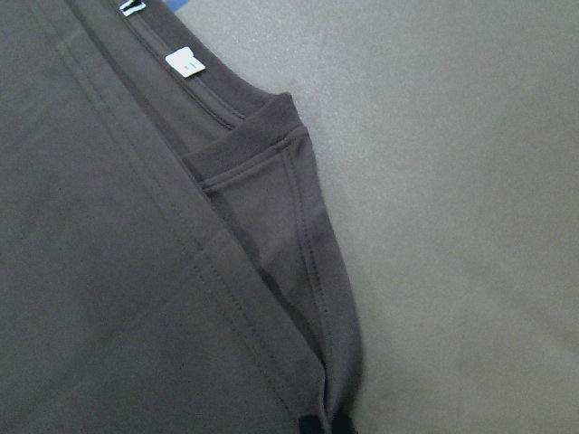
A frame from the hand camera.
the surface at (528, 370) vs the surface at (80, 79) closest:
surface at (528, 370)
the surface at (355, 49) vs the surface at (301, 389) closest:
surface at (301, 389)
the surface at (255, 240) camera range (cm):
17.9
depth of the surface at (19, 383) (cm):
18.5
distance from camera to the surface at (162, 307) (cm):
18.0
